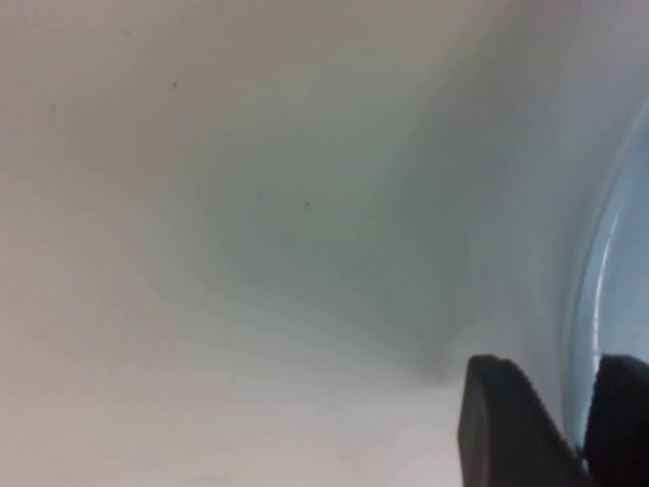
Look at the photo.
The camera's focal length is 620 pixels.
Tell me the distance from the viewpoint to point 605,214.
A: 5.9 centimeters B: 2.8 centimeters C: 12.3 centimeters

C

what depth is point 562,316 at
A: 12.6 centimeters B: 7.9 centimeters

A

Say the depth of point 32,140.
A: 11.8 centimeters B: 8.0 centimeters

A

Can you measure point 201,60 to point 562,316?
A: 8.7 centimeters B: 5.3 centimeters

A

Would point 97,235 be more than 5 centimeters from the camera in this shot?
A: No B: Yes

B

What distance separates point 201,60 from the camera?
A: 11.5 centimeters B: 20.2 centimeters

A

Give me the depth of point 191,115.
A: 3.7 centimeters B: 6.5 centimeters C: 2.0 centimeters D: 11.7 centimeters

D

